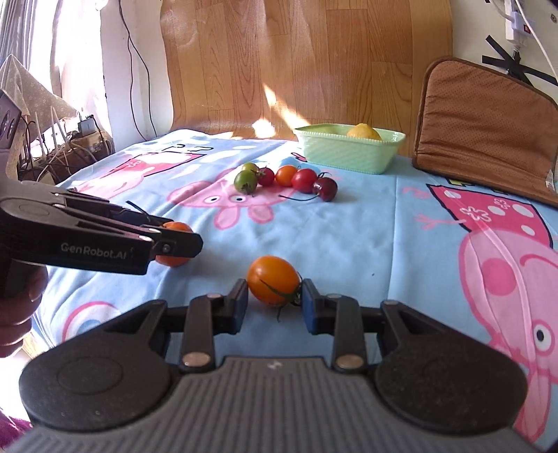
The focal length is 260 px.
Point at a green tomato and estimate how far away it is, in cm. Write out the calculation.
Position in the image: (247, 179)
Edge pixels: (245, 169), (245, 194)
Apparent size = 194 - 169 = 25 px
Actual size ≈ 3.0 cm
Distance = focal length · actual size / apparent size = 260 · 3.0 / 25 = 31.2 cm
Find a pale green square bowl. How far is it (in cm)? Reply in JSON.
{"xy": [326, 144], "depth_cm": 36.6}
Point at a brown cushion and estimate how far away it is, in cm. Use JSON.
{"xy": [487, 129], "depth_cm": 37.1}
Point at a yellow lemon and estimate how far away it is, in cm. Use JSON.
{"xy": [361, 131], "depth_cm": 40.4}
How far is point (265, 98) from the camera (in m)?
0.585
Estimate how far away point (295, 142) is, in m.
0.529
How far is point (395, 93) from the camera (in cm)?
45.1
